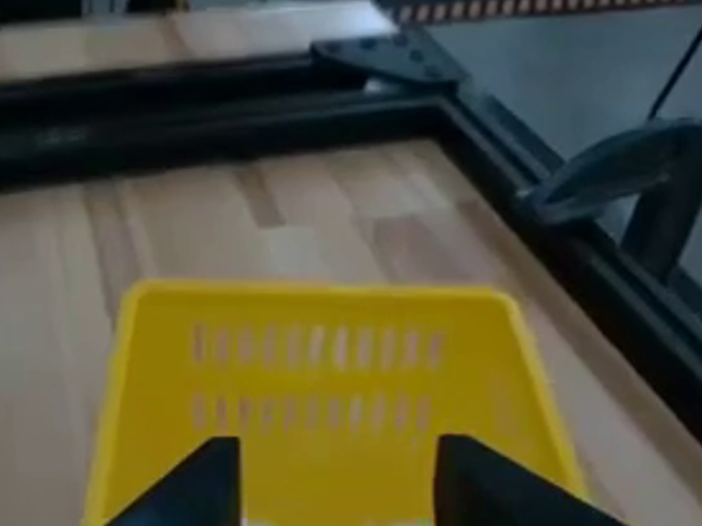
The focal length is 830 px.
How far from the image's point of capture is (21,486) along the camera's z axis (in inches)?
9.49

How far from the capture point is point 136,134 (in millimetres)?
379

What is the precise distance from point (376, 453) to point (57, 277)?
0.15m

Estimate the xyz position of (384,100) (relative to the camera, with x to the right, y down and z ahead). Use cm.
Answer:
(1.5, -8.0, 42.3)

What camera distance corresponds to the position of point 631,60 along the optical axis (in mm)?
2607

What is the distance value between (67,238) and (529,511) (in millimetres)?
295

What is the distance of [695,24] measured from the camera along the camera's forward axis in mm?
2868

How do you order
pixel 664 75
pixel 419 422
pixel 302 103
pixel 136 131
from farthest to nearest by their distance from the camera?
pixel 664 75, pixel 302 103, pixel 136 131, pixel 419 422

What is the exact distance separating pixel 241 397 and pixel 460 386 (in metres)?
0.07

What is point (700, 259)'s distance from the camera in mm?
1816

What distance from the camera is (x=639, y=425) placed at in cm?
29.2

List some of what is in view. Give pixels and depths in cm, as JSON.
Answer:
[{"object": "yellow bin", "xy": [312, 412], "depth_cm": 25.8}]

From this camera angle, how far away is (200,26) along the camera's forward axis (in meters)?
0.52

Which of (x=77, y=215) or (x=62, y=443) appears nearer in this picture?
(x=62, y=443)

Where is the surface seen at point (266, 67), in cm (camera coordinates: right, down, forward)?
(-4.6, -10.1, 43.9)

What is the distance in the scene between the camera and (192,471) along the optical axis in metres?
0.09

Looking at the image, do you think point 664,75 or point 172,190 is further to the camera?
point 664,75

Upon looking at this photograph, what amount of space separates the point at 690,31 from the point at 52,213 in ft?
9.30
